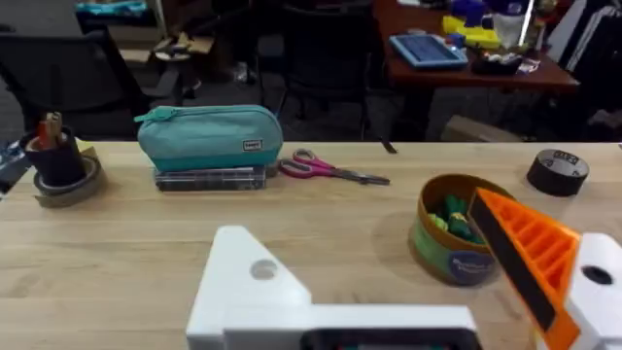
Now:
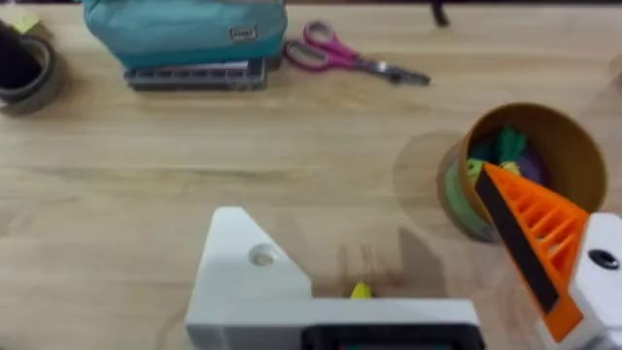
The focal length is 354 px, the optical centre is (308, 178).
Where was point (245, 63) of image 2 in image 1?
[251, 168]
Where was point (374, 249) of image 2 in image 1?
[363, 294]
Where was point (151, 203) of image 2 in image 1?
[166, 267]
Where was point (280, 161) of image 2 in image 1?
[278, 235]
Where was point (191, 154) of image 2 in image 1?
[204, 231]
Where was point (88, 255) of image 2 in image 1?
[105, 308]
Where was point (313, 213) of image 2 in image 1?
[308, 270]
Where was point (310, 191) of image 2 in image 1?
[305, 254]
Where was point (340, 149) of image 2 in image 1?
[327, 225]
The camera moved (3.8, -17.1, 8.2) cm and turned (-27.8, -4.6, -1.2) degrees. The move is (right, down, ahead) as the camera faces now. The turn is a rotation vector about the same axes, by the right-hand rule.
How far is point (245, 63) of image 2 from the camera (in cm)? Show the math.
Same point in image 1: (251, 168)
Lens distortion: small
With the camera's turn undone = (251, 168) rotated by (27.8, 4.6, 1.2) degrees = (276, -22)
Shift in y = -22 − 63 = -85 px
Pixels from centre = -22 − 178 = -200 px
Depth = (focal length × move down − pixels from centre × move ahead) ÷ shift = (354 × (-17.1) − (-200) × 8.2) ÷ (-85) = (-6053.4 − (-1640)) ÷ (-85) = -4413.4 ÷ (-85) = 51.9 cm
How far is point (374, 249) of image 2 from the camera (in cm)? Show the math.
Same point in image 1: (363, 294)
Lens distortion: small
With the camera's turn undone = (363, 294) rotated by (27.8, 4.6, 1.2) degrees = (390, 119)
Shift in y = 119 − 249 = -130 px
Pixels from centre = 119 − 178 = -59 px
Depth = (focal length × move down − pixels from centre × move ahead) ÷ shift = (354 × (-17.1) − (-59) × 8.2) ÷ (-130) = (-6053.4 − (-483.8)) ÷ (-130) = -5569.6 ÷ (-130) = 42.8 cm
